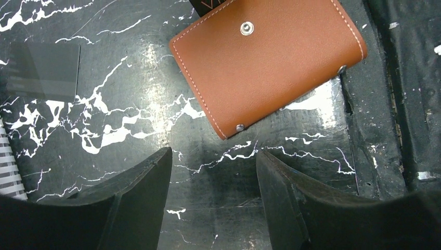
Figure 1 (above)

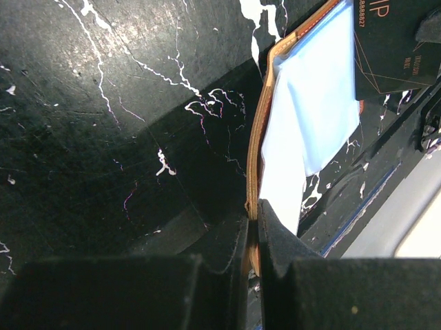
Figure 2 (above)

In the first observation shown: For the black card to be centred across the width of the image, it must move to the right.
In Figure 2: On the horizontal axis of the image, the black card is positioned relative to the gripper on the right.
